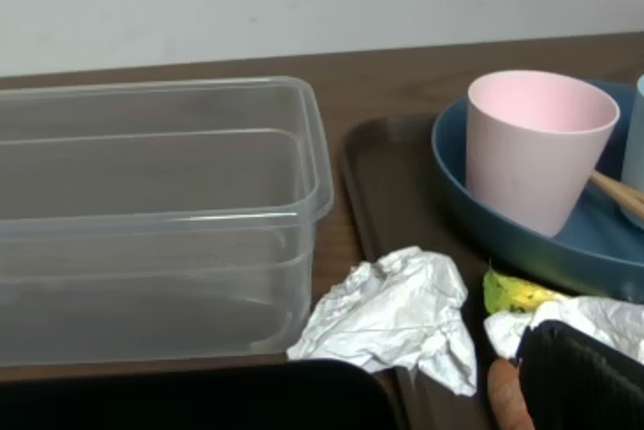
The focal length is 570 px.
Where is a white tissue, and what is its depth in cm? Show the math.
Pixel: (384, 321)
Opposite edges: (382, 369), (408, 248)
Apparent size = sqrt((408 - 382)^2 + (369 - 248)^2) = 124 px
Physical size: about 5.9 cm
Depth = focal length * physical size / apparent size = 570 * 5.9 / 124 = 27.1 cm
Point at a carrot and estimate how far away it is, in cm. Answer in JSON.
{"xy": [505, 397], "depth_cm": 23.4}
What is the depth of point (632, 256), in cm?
32.3
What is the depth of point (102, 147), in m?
0.356
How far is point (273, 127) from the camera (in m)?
0.348
